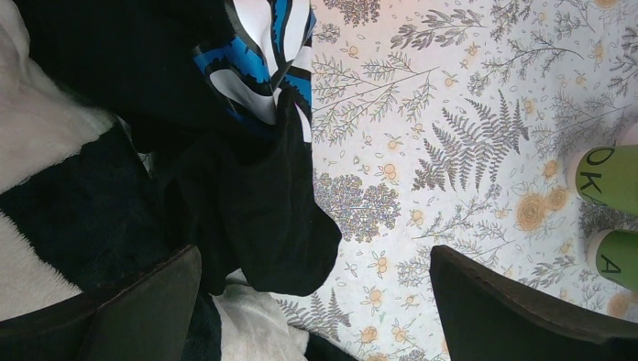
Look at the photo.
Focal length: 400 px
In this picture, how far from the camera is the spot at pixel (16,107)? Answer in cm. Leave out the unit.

19.7

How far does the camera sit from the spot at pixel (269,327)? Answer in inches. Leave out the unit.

12.5

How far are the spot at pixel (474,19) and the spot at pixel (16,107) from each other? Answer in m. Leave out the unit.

0.393

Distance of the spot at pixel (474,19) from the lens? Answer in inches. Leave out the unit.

15.9

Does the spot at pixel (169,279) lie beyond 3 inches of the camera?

yes

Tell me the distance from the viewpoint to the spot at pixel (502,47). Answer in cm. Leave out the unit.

41.8

